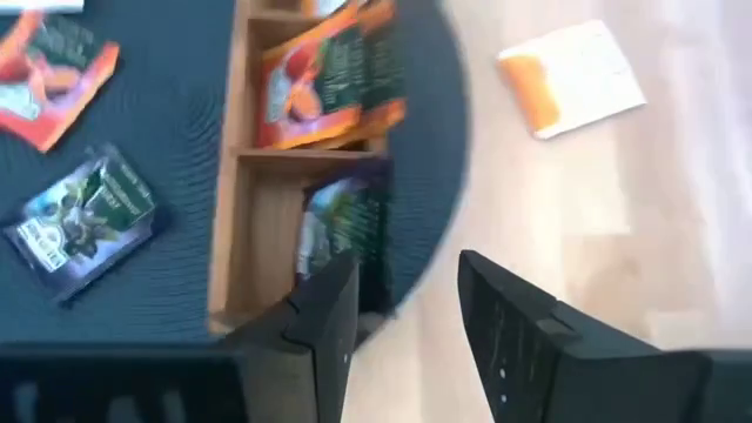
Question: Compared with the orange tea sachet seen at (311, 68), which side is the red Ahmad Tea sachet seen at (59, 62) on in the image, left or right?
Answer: Left

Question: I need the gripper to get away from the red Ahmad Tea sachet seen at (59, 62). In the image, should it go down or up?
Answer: Down

